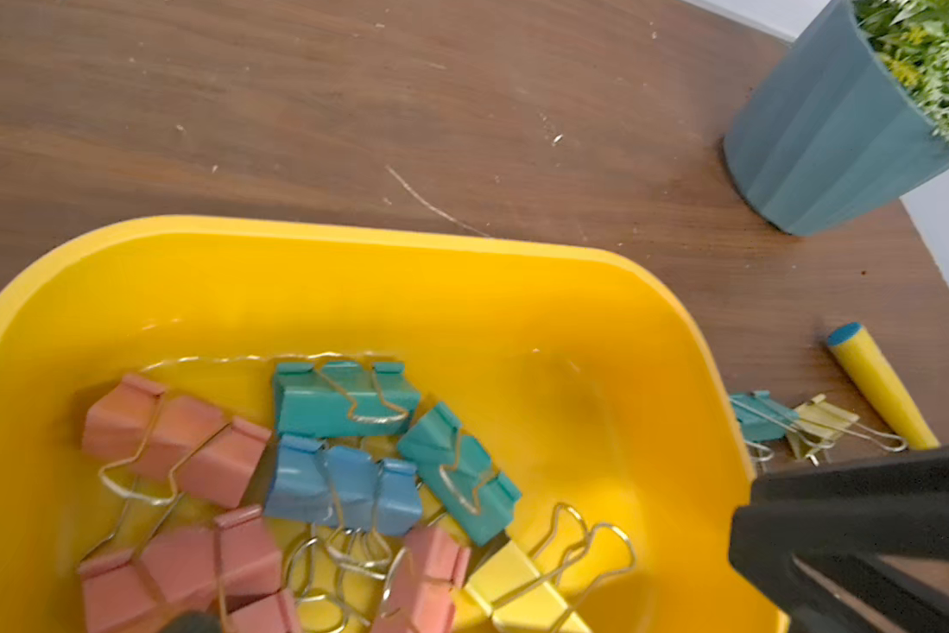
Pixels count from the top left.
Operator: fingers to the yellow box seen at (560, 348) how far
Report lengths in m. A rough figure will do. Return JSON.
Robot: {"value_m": 0.20}
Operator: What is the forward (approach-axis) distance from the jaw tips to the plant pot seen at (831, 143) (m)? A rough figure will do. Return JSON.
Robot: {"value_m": 0.32}
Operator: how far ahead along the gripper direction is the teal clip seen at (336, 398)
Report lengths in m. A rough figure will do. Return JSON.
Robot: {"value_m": 0.12}
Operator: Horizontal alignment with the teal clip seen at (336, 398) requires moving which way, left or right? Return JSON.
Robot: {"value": "left"}
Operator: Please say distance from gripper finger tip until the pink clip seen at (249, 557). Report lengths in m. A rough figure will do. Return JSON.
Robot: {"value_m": 0.12}
